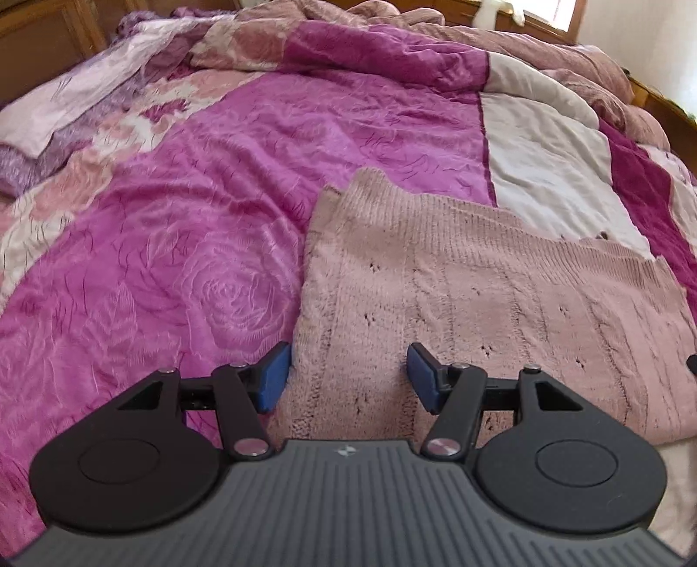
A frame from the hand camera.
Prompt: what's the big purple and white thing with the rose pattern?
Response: a bedspread

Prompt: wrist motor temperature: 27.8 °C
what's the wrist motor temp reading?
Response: 27.8 °C

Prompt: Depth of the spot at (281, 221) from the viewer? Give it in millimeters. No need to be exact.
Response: 245

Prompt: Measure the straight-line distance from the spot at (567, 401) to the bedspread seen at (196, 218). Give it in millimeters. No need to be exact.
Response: 271

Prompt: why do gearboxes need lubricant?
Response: It cuts friction and wear between the gear teeth and helps carry heat away.

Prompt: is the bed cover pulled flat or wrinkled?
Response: It's spread over the bed but wrinkled.

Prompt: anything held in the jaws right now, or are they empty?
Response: The jaws look open, with one edge of the pink knit fabric lying between or just beyond them.

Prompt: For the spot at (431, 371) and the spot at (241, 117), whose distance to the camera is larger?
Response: spot at (241, 117)

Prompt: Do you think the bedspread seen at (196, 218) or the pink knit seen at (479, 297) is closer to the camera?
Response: pink knit

